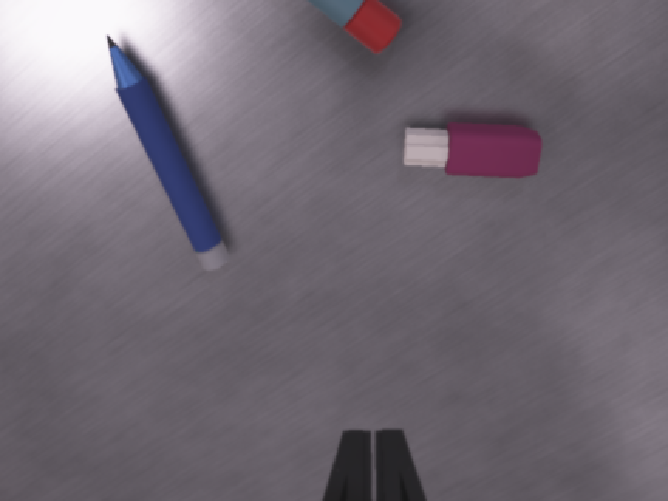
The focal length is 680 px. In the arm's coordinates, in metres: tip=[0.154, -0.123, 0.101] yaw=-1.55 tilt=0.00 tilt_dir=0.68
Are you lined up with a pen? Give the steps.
Pen: at (167, 160)
Spot straight below the gripper: (369, 183)
Offset right in the image ≈ -0.071 m
Offset up in the image ≈ 0.015 m
Image right, in the arm's axes = (cos(yaw), sin(yaw)) = (cos(-1.55), sin(-1.55)) = (0.021, -1.000)
Image up, in the arm's axes = (-sin(yaw), cos(yaw)) = (1.000, 0.021)
Move = offset right · image right + offset up · image up = -0.071 · (0.021, -1.000) + 0.015 · (1.000, 0.021) = (0.014, 0.071) m
Target = tip + move = (0.154, -0.123) + (0.014, 0.071) = (0.168, -0.052) m
Length of the move = √(0.014² + 0.071²) = 0.072 m
Lined up (within 0.02 m)? 0.072 ≥ 0.02, so no
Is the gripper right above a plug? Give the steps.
Plug: at (475, 149)
Spot straight below the gripper: (369, 183)
Offset right in the image ≈ 0.037 m
Offset up in the image ≈ 0.019 m
Image right, in the arm's axes = (cos(yaw), sin(yaw)) = (cos(-1.55), sin(-1.55)) = (0.021, -1.000)
Image up, in the arm's axes = (-sin(yaw), cos(yaw)) = (1.000, 0.021)
Move = offset right · image right + offset up · image up = 0.037 · (0.021, -1.000) + 0.019 · (1.000, 0.021) = (0.020, -0.037) m
Target = tip + move = (0.154, -0.123) + (0.020, -0.037) = (0.174, -0.160) m
Length of the move = √(0.020² + (-0.037)²) = 0.042 m
Lined up (within 0.02 m)? 0.042 ≥ 0.02, so no
